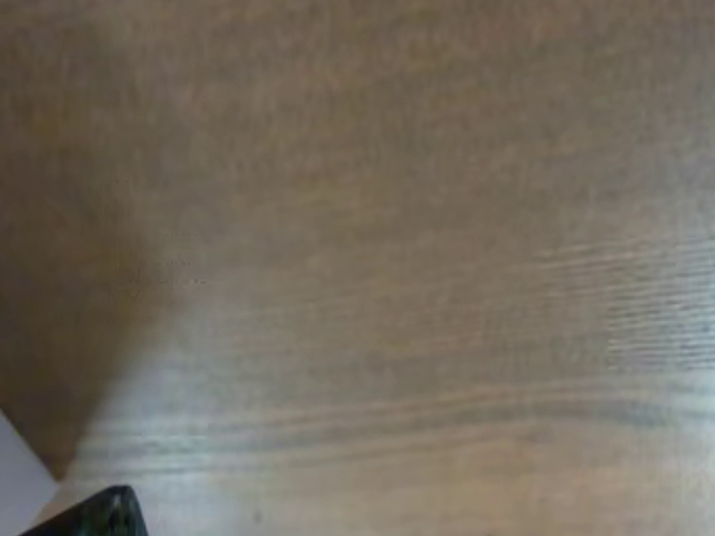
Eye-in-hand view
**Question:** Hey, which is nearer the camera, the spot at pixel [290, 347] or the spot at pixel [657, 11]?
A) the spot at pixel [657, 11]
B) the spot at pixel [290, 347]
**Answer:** A)

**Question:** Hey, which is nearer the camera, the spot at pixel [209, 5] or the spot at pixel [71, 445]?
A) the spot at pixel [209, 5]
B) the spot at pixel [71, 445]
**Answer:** A)

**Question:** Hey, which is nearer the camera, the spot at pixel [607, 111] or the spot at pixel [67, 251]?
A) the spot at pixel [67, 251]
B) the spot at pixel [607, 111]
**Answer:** B)

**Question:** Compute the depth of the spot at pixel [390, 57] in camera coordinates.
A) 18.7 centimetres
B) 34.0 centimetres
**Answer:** A)

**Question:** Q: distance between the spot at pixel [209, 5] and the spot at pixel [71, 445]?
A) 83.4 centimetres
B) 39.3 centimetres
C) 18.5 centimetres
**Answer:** C)

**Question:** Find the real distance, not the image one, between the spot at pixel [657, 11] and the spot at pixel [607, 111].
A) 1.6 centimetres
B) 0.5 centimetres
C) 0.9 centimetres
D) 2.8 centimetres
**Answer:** D)

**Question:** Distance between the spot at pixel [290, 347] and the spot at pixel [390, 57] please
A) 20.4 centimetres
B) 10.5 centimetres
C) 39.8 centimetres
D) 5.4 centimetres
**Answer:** B)

